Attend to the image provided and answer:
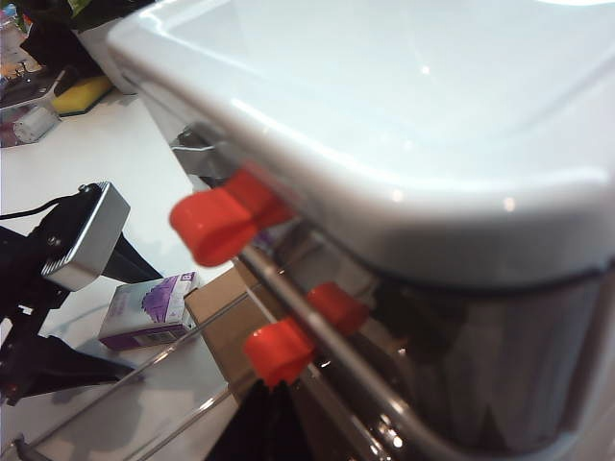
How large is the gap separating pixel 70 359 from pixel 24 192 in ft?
1.517

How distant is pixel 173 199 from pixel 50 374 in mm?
275

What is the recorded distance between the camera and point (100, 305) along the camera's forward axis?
419mm

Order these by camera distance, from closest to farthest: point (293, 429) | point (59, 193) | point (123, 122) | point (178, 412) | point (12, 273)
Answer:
1. point (293, 429)
2. point (12, 273)
3. point (178, 412)
4. point (59, 193)
5. point (123, 122)

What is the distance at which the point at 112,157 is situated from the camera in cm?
66.2

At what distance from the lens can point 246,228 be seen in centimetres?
8.8

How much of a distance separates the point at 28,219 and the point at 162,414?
1.346ft

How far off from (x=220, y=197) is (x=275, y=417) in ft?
0.147

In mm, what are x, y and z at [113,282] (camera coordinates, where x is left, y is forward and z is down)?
(199, 439, 54)

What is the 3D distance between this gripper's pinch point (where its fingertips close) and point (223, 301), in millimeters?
162

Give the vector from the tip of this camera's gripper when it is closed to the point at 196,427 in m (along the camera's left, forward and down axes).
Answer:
(0.070, 0.204, 0.098)

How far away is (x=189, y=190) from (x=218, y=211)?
46.7cm

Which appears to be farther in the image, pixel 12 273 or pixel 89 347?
pixel 89 347

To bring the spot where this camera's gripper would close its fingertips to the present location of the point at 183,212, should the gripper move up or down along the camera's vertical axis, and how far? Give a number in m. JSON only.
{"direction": "up", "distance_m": 0.040}

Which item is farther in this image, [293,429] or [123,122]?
[123,122]

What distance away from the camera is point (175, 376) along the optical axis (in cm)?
33.5

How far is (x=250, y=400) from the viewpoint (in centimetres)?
8.9

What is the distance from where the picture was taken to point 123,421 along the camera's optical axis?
12.53 inches

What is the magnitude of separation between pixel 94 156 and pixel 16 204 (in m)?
0.127

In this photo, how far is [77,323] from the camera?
0.409 metres

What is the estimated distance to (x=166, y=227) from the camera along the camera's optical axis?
19.25 inches

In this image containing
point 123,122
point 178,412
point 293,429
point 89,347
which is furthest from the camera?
point 123,122

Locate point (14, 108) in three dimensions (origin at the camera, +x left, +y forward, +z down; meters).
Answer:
(0.577, 0.848, -0.235)

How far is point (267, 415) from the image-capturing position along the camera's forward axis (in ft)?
0.285

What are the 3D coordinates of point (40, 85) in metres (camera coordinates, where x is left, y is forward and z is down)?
(0.554, 0.892, -0.291)

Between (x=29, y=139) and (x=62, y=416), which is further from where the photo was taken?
(x=29, y=139)
